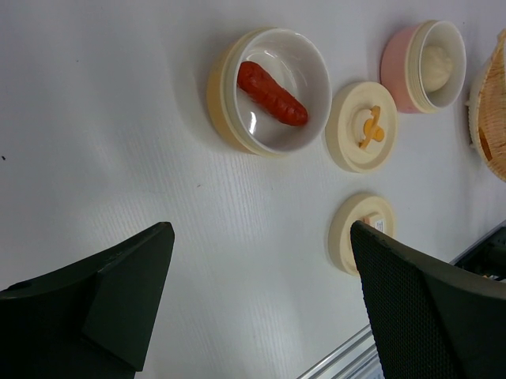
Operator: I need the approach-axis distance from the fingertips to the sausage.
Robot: About 15.6 cm, forward only.
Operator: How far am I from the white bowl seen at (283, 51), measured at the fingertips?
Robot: I estimate 21.6 cm.
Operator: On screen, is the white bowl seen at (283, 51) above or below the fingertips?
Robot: The white bowl seen at (283, 51) appears above the fingertips in the frame.
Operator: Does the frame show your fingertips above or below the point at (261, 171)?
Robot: In the frame, the fingertips are below the point at (261, 171).
